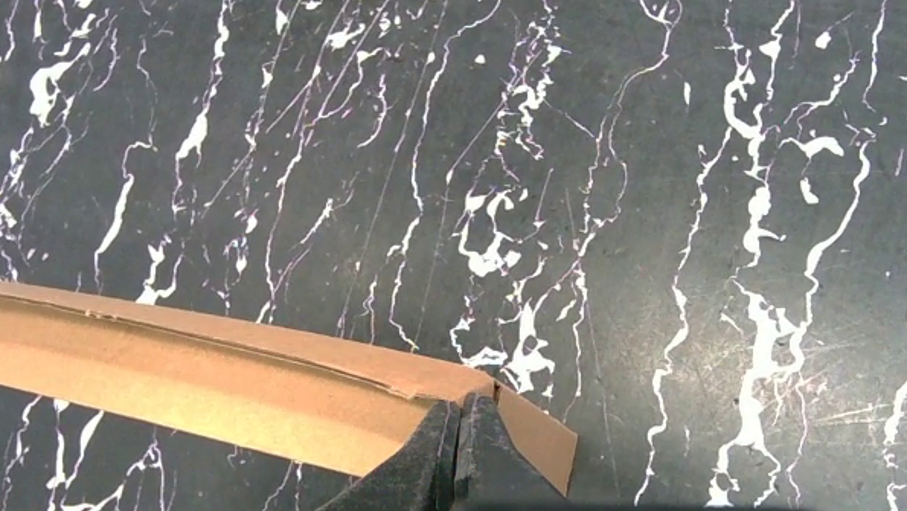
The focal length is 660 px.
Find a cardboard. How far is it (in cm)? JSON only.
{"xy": [316, 398], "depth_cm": 17.5}
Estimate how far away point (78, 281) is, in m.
0.380
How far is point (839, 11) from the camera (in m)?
0.282
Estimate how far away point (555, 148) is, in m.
0.309
